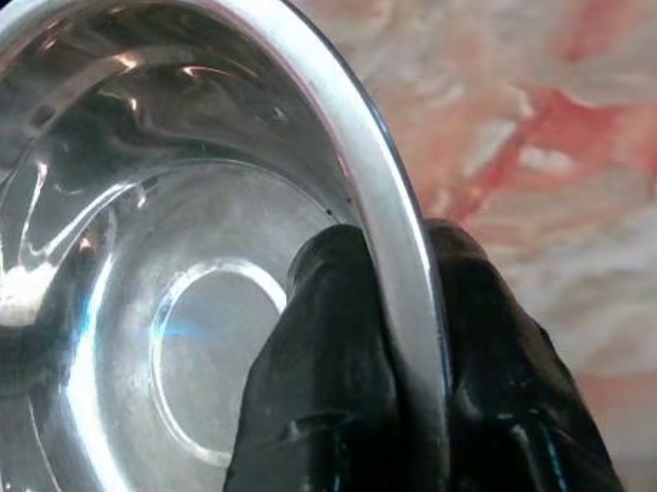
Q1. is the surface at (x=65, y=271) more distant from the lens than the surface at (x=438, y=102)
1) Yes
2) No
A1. 2)

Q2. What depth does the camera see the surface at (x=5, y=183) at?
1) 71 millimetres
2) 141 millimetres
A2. 2)

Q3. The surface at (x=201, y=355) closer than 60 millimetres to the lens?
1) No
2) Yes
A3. 1)

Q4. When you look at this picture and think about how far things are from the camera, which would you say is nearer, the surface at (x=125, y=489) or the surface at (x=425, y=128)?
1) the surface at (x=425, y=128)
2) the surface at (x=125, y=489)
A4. 2)

